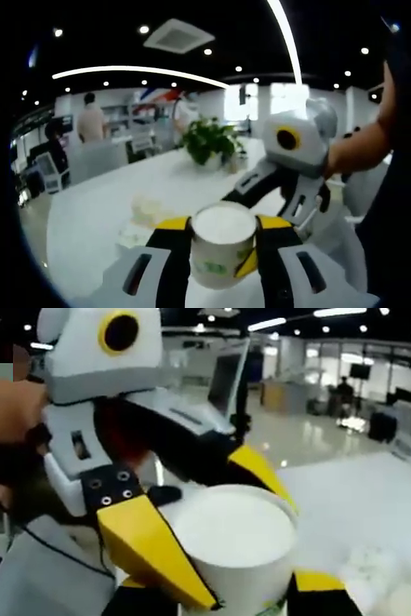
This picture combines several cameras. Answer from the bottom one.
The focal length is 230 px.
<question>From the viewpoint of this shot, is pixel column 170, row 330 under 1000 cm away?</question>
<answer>Yep</answer>
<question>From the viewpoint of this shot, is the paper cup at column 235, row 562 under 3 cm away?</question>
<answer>Nope</answer>
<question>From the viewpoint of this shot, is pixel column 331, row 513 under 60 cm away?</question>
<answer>Yep</answer>
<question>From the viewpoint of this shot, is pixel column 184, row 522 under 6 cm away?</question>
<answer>Nope</answer>
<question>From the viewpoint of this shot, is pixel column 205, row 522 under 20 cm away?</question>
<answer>Yep</answer>
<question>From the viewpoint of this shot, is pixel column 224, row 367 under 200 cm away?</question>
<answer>Yep</answer>
